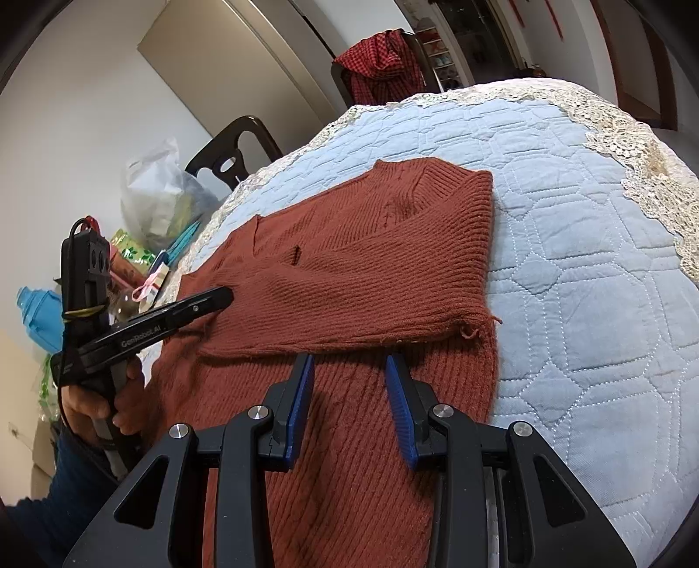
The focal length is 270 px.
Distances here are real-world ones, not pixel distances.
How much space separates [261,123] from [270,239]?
0.651m

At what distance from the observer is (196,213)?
0.782 meters

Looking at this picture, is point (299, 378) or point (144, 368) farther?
point (144, 368)

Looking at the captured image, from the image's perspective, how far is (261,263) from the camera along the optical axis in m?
0.241

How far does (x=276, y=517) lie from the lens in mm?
94

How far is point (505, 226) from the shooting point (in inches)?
5.45

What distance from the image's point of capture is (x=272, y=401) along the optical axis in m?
0.086

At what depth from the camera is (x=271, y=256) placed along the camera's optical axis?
0.243 meters

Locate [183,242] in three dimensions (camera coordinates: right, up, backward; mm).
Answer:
(-470, 148, -662)

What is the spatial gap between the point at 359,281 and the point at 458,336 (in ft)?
0.210

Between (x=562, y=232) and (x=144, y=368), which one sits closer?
(x=562, y=232)

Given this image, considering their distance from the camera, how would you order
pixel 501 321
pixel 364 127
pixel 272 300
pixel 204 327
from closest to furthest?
1. pixel 501 321
2. pixel 272 300
3. pixel 204 327
4. pixel 364 127

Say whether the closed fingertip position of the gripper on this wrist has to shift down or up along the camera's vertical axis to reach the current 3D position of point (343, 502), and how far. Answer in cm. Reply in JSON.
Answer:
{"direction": "down", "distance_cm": 5.1}

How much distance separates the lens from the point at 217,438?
2.72 inches

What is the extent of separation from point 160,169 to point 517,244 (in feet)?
3.284

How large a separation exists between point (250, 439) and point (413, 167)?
22.2 centimetres

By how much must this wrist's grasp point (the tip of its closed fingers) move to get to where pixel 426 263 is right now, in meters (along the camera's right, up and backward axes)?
(0.039, 0.052, -0.004)

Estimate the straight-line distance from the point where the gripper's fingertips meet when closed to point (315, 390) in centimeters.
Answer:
2.1

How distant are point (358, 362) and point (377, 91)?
98.1cm

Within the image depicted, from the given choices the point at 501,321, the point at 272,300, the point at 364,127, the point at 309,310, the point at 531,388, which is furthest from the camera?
the point at 364,127

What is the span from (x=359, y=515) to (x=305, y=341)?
0.313 feet

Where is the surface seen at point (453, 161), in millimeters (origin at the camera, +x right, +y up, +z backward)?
(94, 117, -205)

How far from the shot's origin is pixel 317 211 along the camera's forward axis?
0.859 ft

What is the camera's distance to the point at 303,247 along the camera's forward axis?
225mm

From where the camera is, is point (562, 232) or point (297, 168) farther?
point (297, 168)

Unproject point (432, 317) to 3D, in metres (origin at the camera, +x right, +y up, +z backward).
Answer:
(0.036, -0.010, -0.111)

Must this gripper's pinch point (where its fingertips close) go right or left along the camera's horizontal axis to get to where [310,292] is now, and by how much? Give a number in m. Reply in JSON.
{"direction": "left", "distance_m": 0.024}
